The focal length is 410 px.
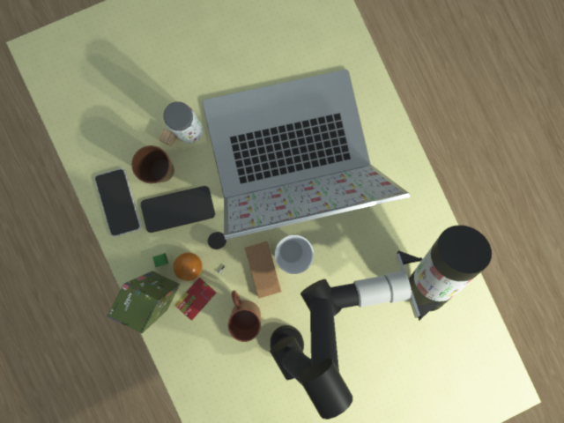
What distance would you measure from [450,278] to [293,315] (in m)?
0.39

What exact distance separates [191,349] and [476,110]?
1594 mm

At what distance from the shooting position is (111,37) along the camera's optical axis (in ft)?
3.15

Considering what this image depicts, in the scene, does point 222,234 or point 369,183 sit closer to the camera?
point 369,183

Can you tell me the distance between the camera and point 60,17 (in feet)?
5.80

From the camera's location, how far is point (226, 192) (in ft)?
3.12

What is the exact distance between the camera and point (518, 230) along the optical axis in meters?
1.84

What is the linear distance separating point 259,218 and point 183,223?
0.778 ft

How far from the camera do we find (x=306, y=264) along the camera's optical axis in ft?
2.92

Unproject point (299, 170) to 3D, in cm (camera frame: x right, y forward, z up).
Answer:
(4.0, 95.9, 9.5)

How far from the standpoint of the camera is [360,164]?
96.7cm

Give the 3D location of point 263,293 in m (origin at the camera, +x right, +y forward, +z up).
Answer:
(-0.041, 0.939, -0.187)

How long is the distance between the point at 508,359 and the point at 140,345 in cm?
138.6

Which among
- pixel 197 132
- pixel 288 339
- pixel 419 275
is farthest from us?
pixel 197 132

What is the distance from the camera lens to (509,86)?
73.10 inches

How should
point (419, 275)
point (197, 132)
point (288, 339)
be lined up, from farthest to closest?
point (197, 132) → point (288, 339) → point (419, 275)

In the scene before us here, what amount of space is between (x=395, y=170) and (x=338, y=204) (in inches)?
10.57

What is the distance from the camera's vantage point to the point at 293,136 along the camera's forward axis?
3.151ft

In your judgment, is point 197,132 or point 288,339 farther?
point 197,132

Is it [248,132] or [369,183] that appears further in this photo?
[248,132]

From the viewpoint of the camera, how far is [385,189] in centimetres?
80.9

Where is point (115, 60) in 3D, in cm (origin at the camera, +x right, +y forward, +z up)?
(-38.4, 95.8, 34.9)

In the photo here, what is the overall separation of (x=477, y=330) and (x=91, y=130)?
101.6 centimetres
